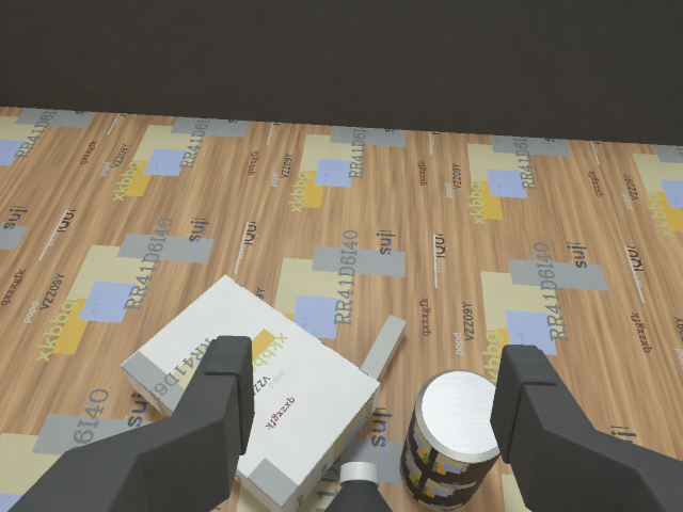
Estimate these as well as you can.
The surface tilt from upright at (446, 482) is 0°.
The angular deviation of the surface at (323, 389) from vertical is 90°.
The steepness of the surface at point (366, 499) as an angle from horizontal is 37°.
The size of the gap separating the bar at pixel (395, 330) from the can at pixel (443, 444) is 5.4 cm.
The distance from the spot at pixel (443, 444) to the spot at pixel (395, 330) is 17.6 cm.
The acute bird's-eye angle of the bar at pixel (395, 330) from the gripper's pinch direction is 64°.
